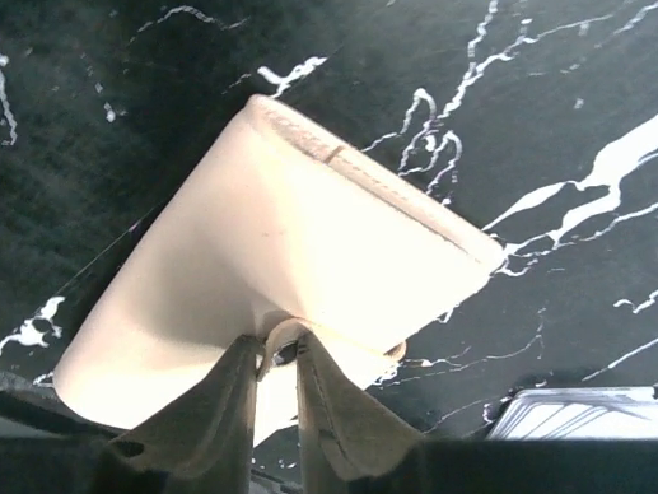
> What's the z-distance of the spot at pixel 383,327 from the camera?
About 0.149 metres
> Checking: how far is the spot at pixel 51,74 from the spot at pixel 383,327?
About 0.099 metres
> Which is further off, the spot at pixel 229,82 or the spot at pixel 15,479?
The spot at pixel 229,82
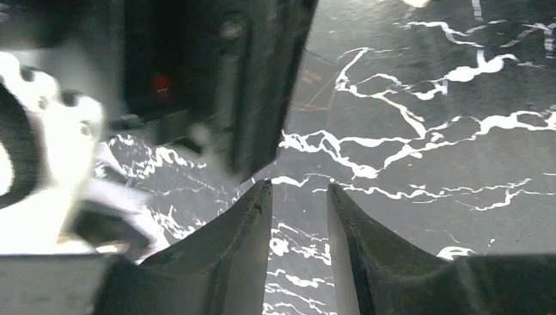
> What's the z-distance of the spot at pixel 247,164 from the camera?
About 0.099 metres
> Checking: how far is the spot at pixel 516,238 from the spot at pixel 471,76?
About 0.113 metres
> Which is further off, the spot at pixel 417,106 or the spot at pixel 139,87?
The spot at pixel 417,106
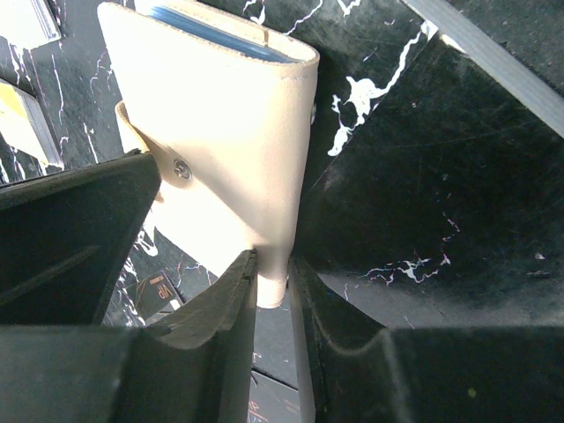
> What's the z-distance of the spot at pixel 304,315 from the camera?
About 0.088 metres
> Checking: how far is the spot at pixel 307,68 from the spot at pixel 115,26?
About 0.067 metres
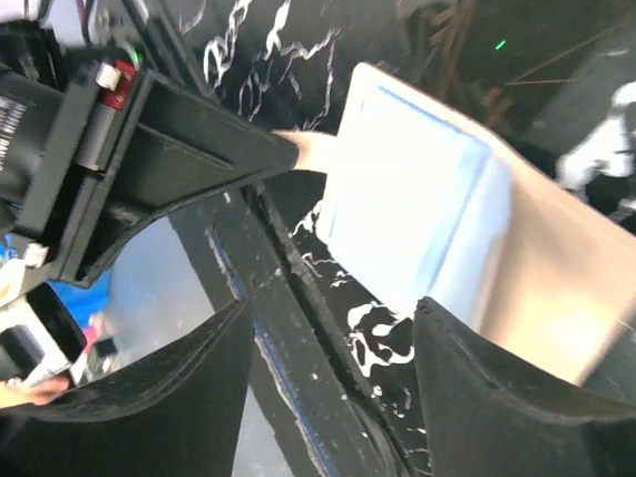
> What's the z-distance of the spot at pixel 384,79 from the camera?
About 0.219 metres
> Checking: how far is the spot at pixel 419,77 from the spot at pixel 595,203?
About 0.091 metres
